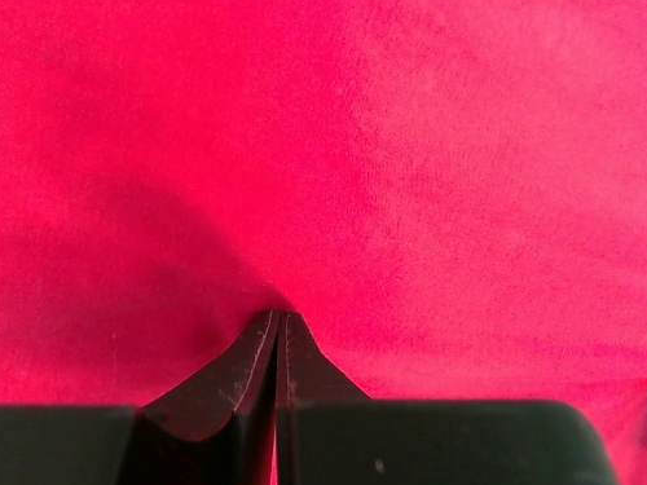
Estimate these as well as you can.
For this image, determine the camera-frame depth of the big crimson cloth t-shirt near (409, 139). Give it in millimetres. 139 mm.
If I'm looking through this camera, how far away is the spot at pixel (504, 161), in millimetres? 155 mm.
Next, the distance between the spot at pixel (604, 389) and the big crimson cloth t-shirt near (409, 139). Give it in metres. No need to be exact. 0.16 m.
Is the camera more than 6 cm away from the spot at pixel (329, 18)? Yes.
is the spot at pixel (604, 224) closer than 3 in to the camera No.
